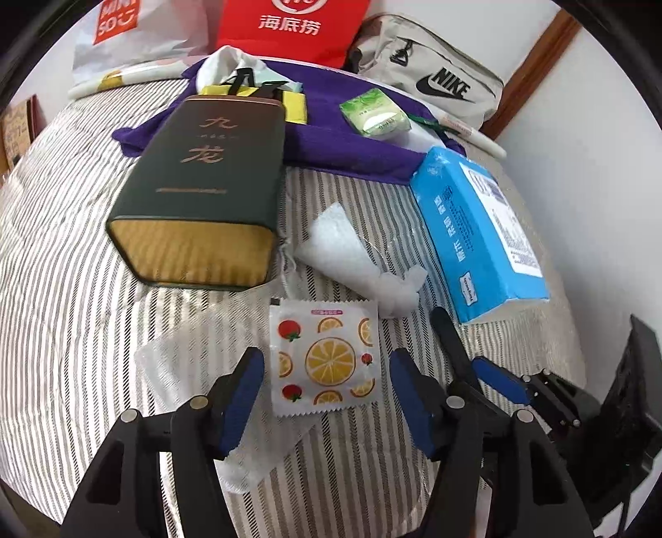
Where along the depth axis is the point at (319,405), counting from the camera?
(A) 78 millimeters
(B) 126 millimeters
(B) 126 millimeters
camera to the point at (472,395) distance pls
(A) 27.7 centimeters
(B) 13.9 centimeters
(B) 13.9 centimeters
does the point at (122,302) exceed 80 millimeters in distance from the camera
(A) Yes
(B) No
(A) Yes
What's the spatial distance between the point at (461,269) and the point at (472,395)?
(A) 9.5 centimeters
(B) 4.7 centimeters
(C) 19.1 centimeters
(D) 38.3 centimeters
(A) 9.5 centimeters
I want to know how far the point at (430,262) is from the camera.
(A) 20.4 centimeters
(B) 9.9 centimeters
(A) 20.4 centimeters
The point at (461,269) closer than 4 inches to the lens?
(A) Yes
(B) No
(B) No
